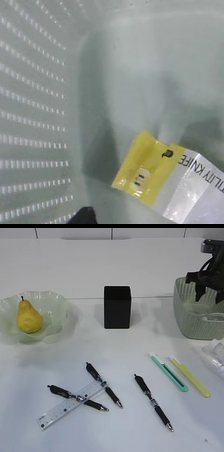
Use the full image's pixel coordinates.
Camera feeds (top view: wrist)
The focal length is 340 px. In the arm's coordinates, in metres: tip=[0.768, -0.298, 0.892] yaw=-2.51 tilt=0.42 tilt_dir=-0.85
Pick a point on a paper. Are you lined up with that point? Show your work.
Paper: pixel (182, 189)
Going straight down, the gripper lands at: (162, 189)
Error right in the picture ≈ 0.011 m
Error up in the picture ≈ 0.000 m
Picture right, in the arm's axes = (cos(yaw), sin(yaw)) = (cos(-2.51), sin(-2.51)) = (-0.807, -0.590)
Picture up, in the arm's axes = (-sin(yaw), cos(yaw)) = (0.590, -0.807)
Move = error right · picture right + error up · picture up = 0.011 · (-0.807, -0.590) + 0.000 · (0.590, -0.807) = (-0.009, -0.006) m
Target = tip + move = (0.768, -0.298) + (-0.009, -0.006) = (0.759, -0.304) m
Length of the move = √((-0.009)² + (-0.006)²) = 0.011 m
Lined up (within 0.02 m)? 0.011 < 0.02, so yes
